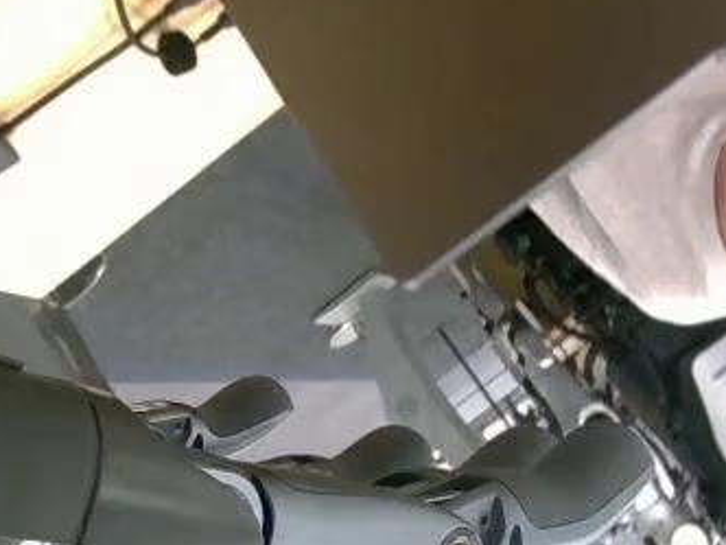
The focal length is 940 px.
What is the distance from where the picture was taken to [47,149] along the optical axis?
49.8 centimetres

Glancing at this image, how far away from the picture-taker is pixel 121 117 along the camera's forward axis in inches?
20.06

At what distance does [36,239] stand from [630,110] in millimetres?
398

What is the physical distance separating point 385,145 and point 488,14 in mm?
58

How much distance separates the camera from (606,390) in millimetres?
1813

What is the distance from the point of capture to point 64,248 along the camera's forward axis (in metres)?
0.590

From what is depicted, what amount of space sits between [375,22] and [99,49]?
7.21 inches

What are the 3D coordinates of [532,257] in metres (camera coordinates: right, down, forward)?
(0.355, -0.034, 1.963)

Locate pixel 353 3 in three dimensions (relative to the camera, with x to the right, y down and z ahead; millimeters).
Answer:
(-4, -100, 343)

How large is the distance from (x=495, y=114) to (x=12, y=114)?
272mm

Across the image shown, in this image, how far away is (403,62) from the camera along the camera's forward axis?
322 mm

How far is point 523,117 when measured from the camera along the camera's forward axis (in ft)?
0.960

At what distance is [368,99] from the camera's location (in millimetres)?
322

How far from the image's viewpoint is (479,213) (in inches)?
11.24

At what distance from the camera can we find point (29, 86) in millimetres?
451

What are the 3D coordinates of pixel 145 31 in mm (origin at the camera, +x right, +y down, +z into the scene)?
(-104, -116, 448)
